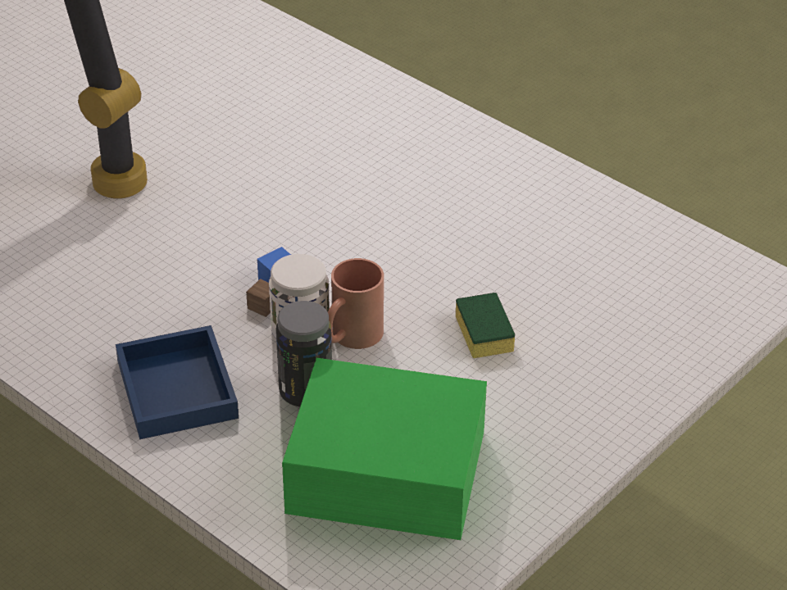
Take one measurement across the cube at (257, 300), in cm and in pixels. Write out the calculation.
Real size ≈ 4.2 cm
Edges: (257, 282), (258, 313)
Size in the image = √((258 − 257)² + (313 − 282)²) = 31 px
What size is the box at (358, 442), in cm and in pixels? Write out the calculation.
Real size ≈ 22.0 cm
Edges: (292, 433), (477, 461)
Size in the image = √((477 − 292)² + (461 − 433)²) = 187 px
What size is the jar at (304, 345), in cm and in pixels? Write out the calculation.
Real size ≈ 12.1 cm
Edges: (304, 301), (304, 396)
Size in the image = 396 − 301 = 95 px
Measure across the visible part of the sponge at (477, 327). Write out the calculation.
Real size ≈ 6.3 cm
Edges: (462, 334), (506, 316)
Size in the image = √((506 − 462)² + (334 − 316)²) = 48 px
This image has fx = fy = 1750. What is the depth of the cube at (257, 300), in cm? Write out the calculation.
Depth = focal length × real size / size in the image = 1750 × 4.2 / 31 = 237.1 cm
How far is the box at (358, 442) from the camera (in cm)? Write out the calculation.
Depth = focal length × real size / size in the image = 1750 × 22.0 / 187 = 205.9 cm
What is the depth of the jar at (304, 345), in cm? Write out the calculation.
Depth = focal length × real size / size in the image = 1750 × 12.1 / 95 = 222.9 cm
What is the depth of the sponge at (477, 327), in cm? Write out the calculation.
Depth = focal length × real size / size in the image = 1750 × 6.3 / 48 = 229.7 cm
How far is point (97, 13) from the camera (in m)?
2.366
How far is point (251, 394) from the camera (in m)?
2.228
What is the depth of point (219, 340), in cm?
230.4
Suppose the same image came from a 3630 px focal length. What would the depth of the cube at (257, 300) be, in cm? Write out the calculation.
Depth = focal length × real size / size in the image = 3630 × 4.2 / 31 = 491.8 cm
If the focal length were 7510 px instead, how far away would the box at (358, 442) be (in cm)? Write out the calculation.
Depth = focal length × real size / size in the image = 7510 × 22.0 / 187 = 883.5 cm
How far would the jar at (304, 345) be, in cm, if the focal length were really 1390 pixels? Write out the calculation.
Depth = focal length × real size / size in the image = 1390 × 12.1 / 95 = 177.0 cm
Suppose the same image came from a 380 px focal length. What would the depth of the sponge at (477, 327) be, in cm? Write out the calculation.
Depth = focal length × real size / size in the image = 380 × 6.3 / 48 = 49.9 cm
